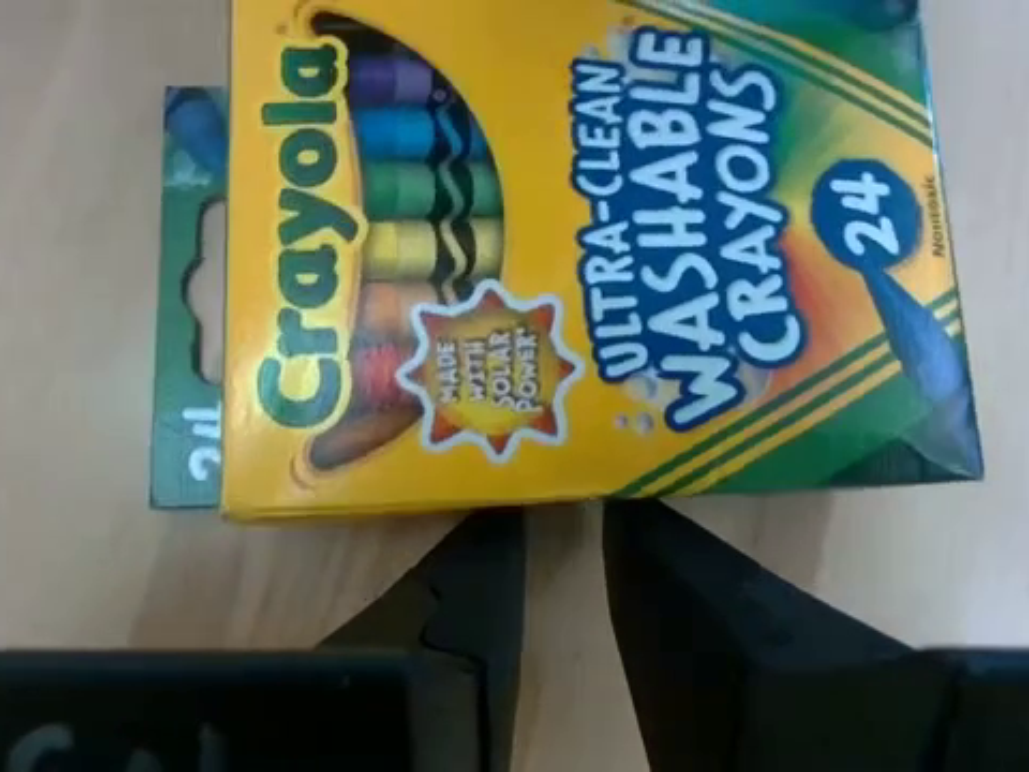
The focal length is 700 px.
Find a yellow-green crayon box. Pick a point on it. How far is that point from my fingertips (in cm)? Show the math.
Where the fingertips would meet: pixel (558, 513), depth: about 11.0 cm
Yellow-green crayon box: pixel (594, 290), depth: about 7.5 cm
Forward = object depth - fingertip depth = 7.5 - 11.0 = -3.5 cm
Right of the fingertips: about 0.1 cm
Down from the fingertips: about -3.0 cm
Total distance = sqrt(forward^2 + right^2 + down^2) = sqrt((-3.5)^2 + 0.1^2 + (-3.0)^2) = 4.6 cm
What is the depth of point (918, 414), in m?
0.08
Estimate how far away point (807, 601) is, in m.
0.07
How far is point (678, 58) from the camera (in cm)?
8.1
